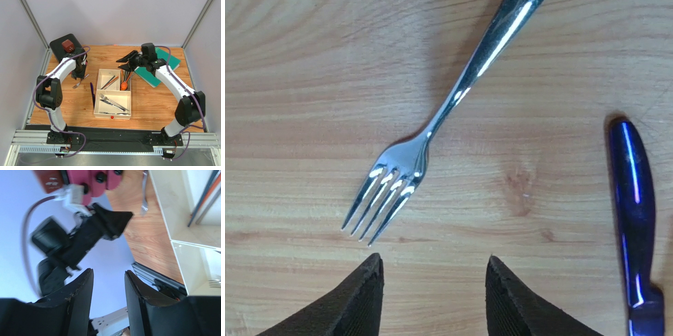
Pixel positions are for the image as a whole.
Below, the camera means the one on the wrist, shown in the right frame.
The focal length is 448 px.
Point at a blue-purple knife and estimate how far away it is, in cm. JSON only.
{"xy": [632, 215], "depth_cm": 20.9}
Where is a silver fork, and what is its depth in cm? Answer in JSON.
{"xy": [444, 113], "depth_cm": 19.7}
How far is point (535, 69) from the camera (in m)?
0.184
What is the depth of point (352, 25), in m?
0.184
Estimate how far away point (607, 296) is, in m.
0.245
